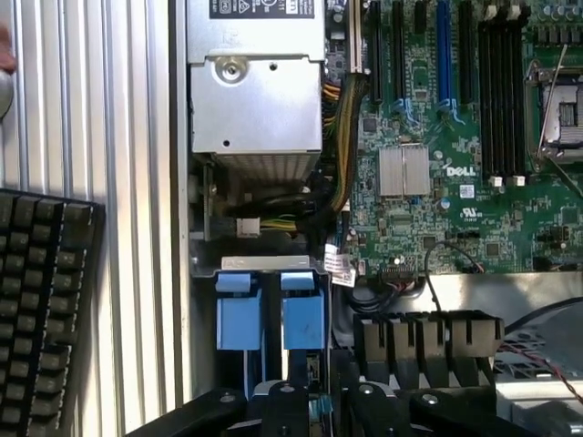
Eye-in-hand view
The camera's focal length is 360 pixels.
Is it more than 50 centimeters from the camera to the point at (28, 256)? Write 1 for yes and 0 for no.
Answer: 0
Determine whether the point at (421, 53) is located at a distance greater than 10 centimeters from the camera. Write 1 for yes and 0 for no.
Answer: 1
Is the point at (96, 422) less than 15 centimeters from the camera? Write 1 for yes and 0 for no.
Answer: 0
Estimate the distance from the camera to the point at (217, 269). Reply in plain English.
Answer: The distance between the lens and the point at (217, 269) is 18.2 centimeters.
